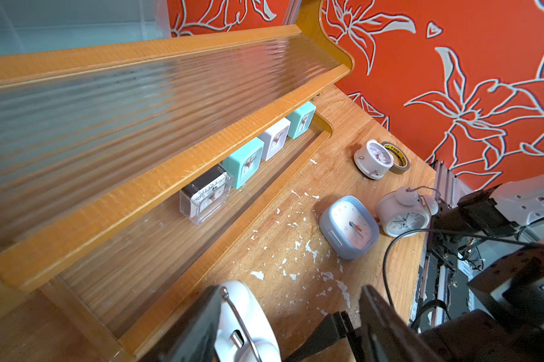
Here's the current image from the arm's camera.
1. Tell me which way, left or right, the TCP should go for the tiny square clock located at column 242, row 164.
left
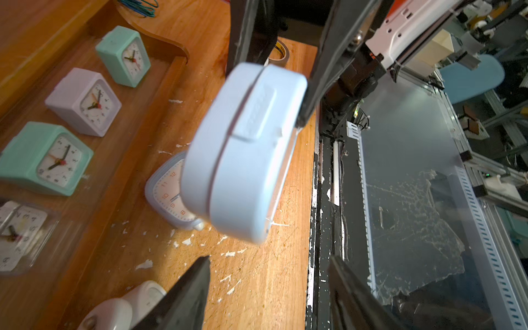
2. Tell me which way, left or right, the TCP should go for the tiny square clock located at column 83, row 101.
left
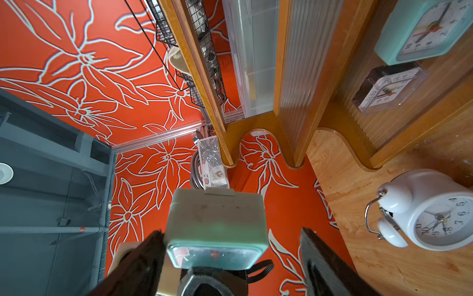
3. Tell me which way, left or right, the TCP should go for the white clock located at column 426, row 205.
right
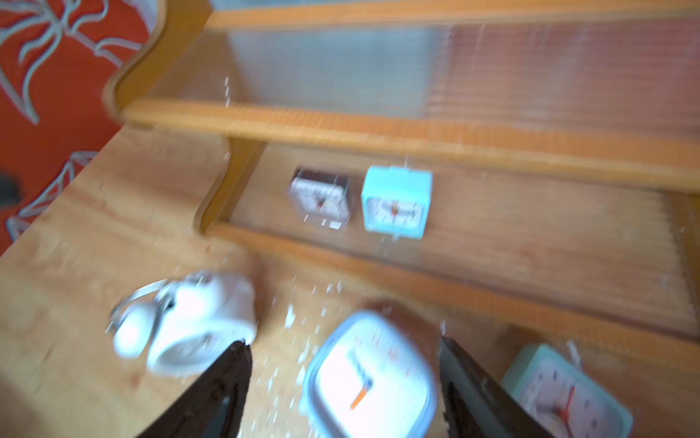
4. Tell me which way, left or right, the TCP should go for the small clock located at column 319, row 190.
left
